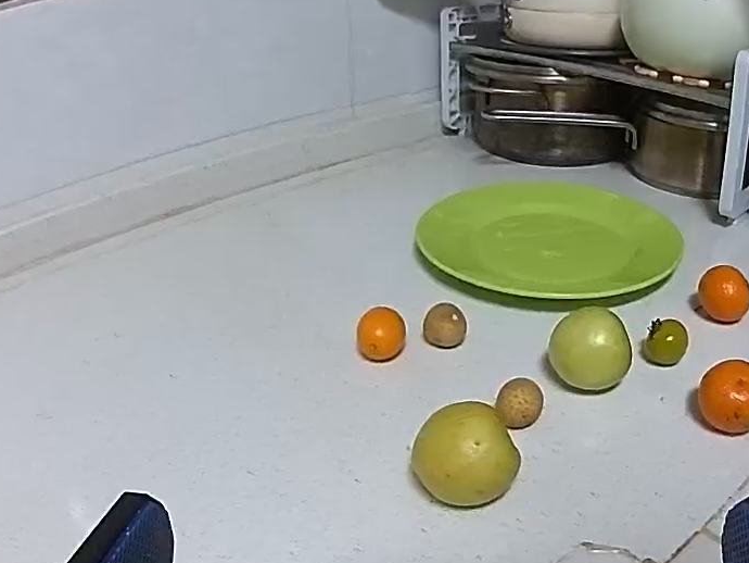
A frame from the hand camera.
Tell me how wide the large yellow-green fruit at (464, 451) is. [cm]
4.7

Which one is less deep in the scene, the bright green plate or the large orange at (735, 392)?
large orange

